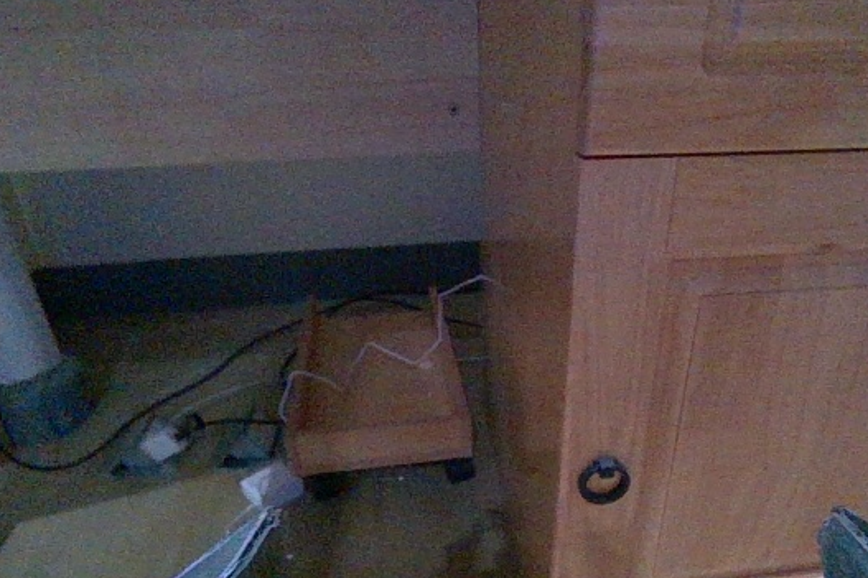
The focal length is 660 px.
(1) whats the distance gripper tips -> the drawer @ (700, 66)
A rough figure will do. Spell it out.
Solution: thirty-three centimetres
